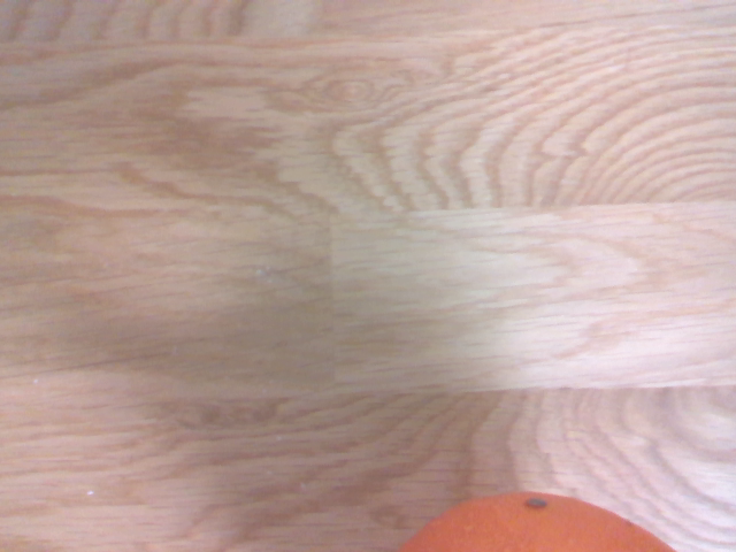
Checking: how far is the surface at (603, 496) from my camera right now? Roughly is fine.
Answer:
20 centimetres
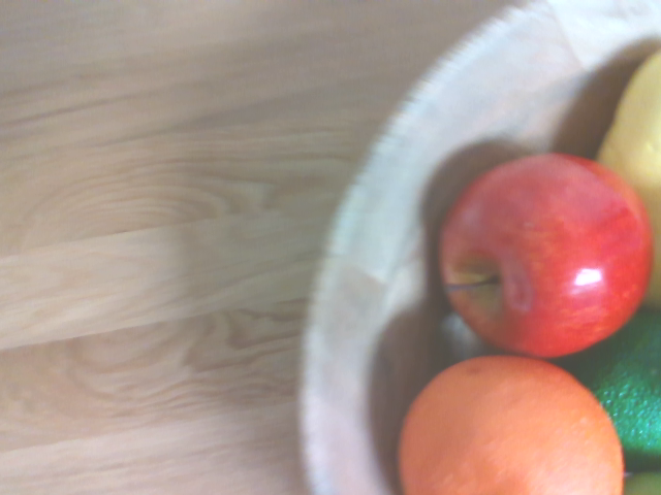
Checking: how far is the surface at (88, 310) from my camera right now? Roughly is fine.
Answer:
26 centimetres
